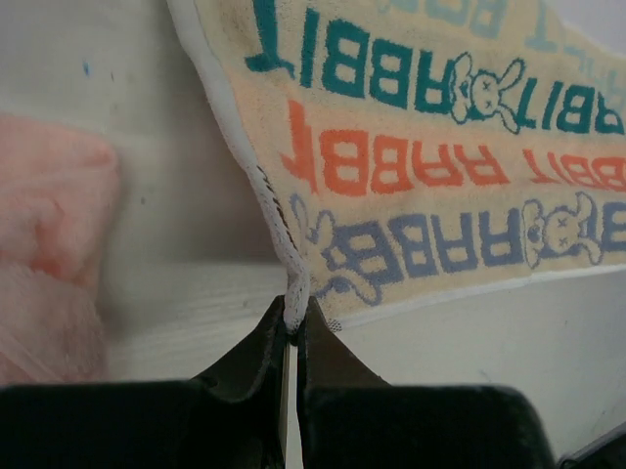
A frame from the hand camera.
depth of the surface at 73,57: 17 centimetres
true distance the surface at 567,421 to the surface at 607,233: 24 centimetres
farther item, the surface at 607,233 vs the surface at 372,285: the surface at 607,233
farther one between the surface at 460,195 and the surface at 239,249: the surface at 460,195
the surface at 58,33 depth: 16 centimetres
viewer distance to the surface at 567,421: 43 centimetres
